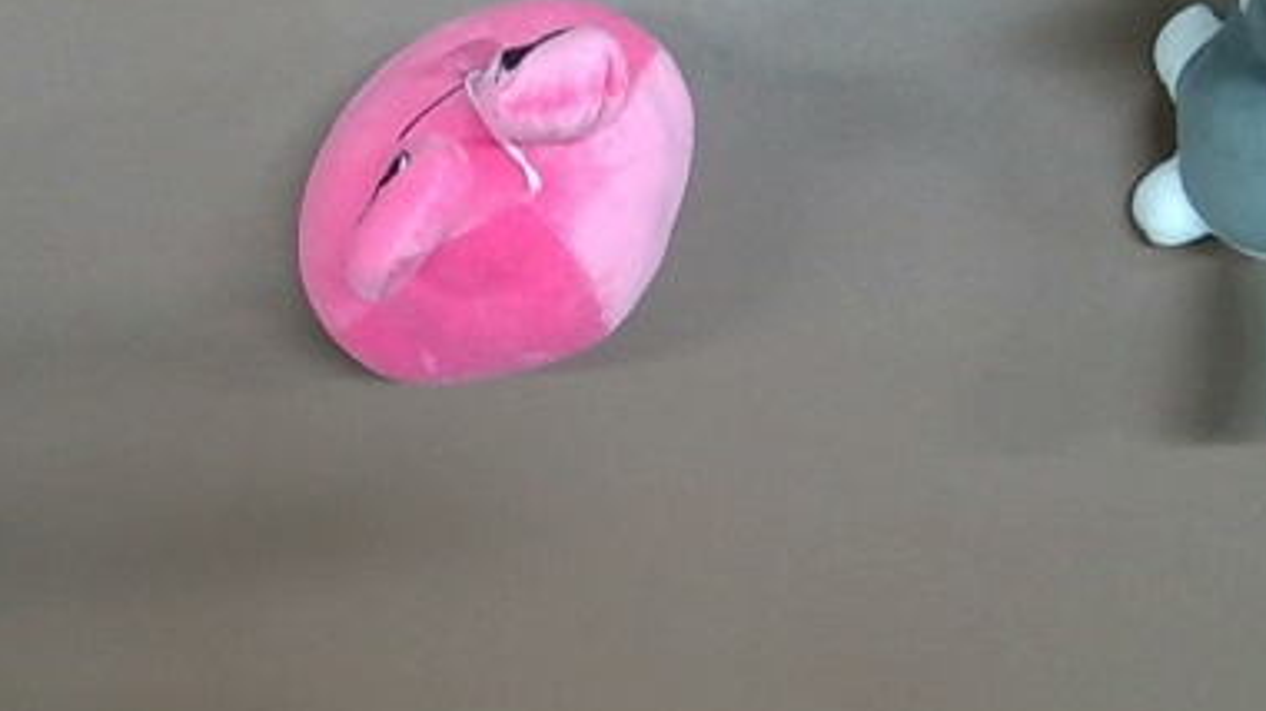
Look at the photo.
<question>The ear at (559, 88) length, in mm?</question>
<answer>It's 54 millimetres long.</answer>
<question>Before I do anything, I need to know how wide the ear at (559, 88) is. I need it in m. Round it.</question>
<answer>About 0.03 metres.</answer>
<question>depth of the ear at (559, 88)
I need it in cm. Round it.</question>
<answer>The depth is 45 centimetres.</answer>
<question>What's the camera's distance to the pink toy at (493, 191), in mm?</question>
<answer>483 millimetres, roughly.</answer>
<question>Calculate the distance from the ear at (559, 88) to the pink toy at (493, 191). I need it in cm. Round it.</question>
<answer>Just about 5 centimetres.</answer>
